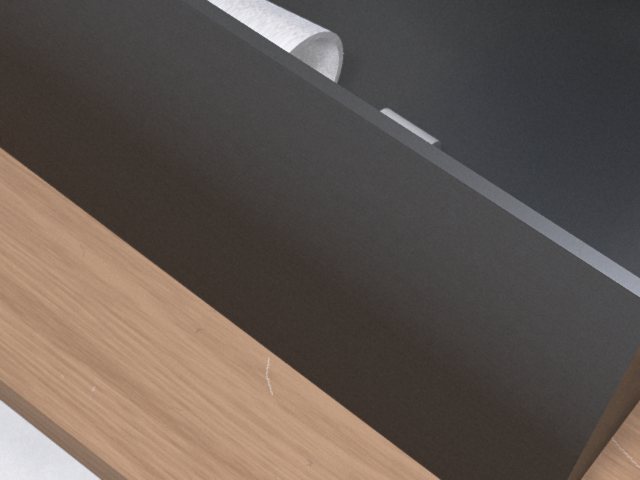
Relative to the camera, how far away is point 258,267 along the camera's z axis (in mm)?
433

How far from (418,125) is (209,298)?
13.0 cm

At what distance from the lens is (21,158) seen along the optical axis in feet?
1.705

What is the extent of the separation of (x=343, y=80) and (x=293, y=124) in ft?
0.680

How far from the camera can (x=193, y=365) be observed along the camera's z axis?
0.472 m

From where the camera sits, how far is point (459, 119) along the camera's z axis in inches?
21.43

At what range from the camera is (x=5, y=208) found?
51.0cm

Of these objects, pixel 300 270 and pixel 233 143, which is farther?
pixel 300 270

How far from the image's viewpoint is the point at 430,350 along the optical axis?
0.388 metres

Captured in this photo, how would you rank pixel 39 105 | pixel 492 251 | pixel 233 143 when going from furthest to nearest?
pixel 39 105
pixel 233 143
pixel 492 251

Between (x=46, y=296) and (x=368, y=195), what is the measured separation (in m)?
0.189

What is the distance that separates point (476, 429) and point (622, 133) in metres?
0.199

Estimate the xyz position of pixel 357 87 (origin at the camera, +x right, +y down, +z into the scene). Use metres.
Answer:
(0.017, -0.070, 0.553)

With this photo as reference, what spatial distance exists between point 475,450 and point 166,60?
0.169m

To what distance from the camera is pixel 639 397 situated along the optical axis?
17.99 inches

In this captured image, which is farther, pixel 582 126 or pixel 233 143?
pixel 582 126

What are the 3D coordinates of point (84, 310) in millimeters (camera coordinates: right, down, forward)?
(-95, 28, 484)

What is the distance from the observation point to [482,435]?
0.403 metres

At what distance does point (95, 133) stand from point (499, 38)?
0.217 metres

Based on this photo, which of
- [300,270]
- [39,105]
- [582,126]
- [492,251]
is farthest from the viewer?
[582,126]

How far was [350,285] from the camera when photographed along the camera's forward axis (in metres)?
0.395

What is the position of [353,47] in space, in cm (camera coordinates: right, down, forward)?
(1.6, -9.1, 56.6)

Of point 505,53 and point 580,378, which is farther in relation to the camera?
point 505,53
